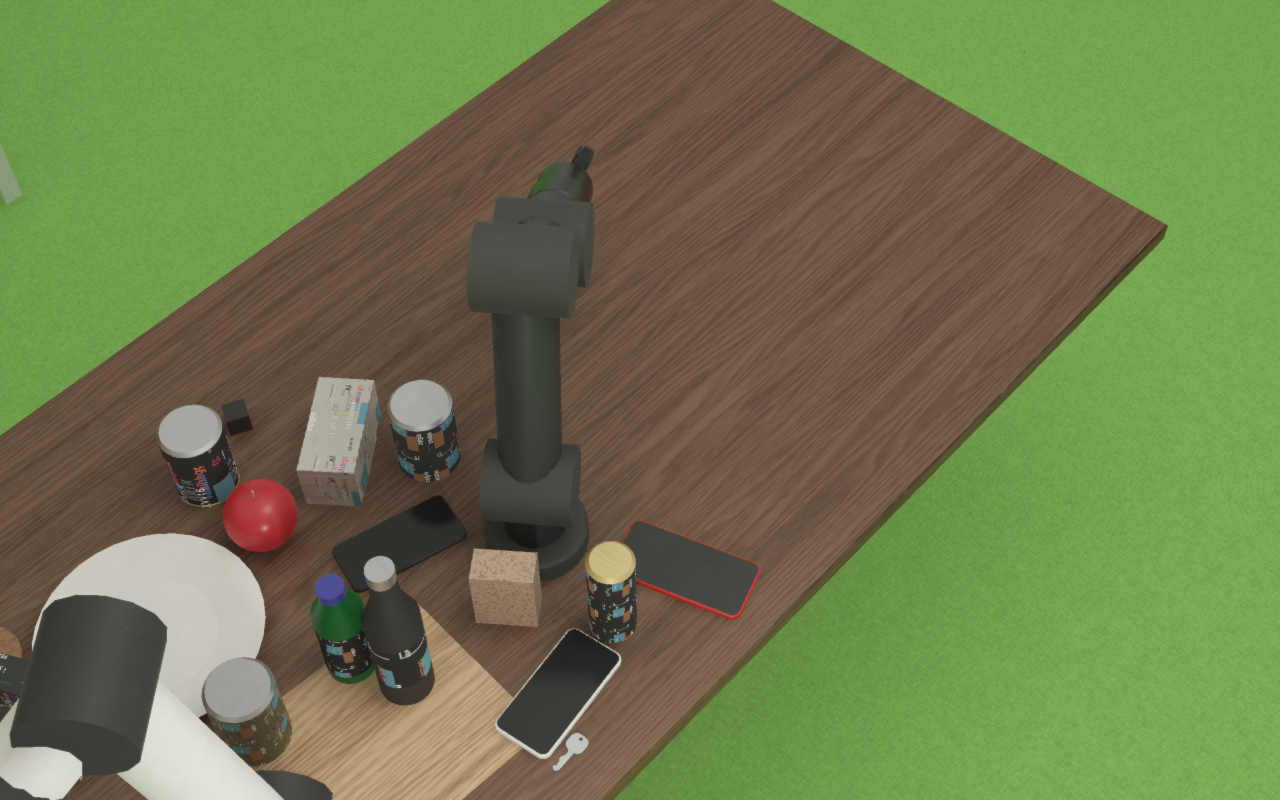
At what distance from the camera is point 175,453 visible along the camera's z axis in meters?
1.882

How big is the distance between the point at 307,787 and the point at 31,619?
0.470 m

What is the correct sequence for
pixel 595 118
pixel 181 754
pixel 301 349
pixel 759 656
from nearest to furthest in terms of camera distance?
pixel 181 754, pixel 301 349, pixel 595 118, pixel 759 656

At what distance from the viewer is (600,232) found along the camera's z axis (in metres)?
2.226

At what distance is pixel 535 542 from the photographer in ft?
6.169

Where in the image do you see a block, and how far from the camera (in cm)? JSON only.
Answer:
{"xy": [237, 417], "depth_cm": 201.2}

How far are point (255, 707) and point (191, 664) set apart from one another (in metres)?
0.183

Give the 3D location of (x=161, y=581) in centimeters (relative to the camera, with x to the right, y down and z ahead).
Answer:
(-54.0, 20.5, 190.4)

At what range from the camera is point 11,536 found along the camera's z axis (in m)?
1.947

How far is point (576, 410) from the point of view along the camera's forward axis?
6.724ft

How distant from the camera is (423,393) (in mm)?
1928

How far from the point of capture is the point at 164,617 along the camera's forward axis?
1876mm

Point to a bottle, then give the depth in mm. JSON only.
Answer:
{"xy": [341, 630], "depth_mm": 1740}

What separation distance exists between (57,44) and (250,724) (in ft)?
8.221

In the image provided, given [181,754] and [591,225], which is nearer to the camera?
[181,754]

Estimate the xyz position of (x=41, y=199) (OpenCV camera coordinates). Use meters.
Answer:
(-1.228, -0.411, 3.462)

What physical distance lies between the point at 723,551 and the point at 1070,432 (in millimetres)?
1363

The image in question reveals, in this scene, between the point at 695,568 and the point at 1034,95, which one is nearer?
the point at 695,568

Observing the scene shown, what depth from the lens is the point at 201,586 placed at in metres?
1.898
